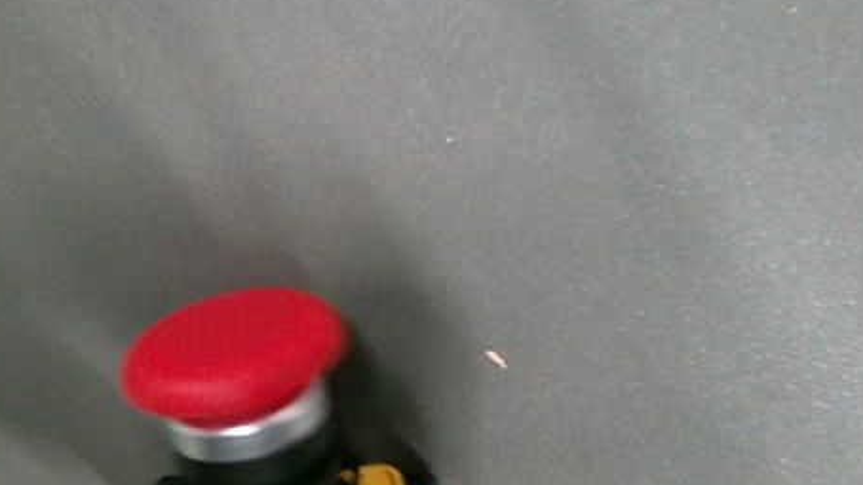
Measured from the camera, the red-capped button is 0.123 meters away.
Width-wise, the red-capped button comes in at 0.040 meters.
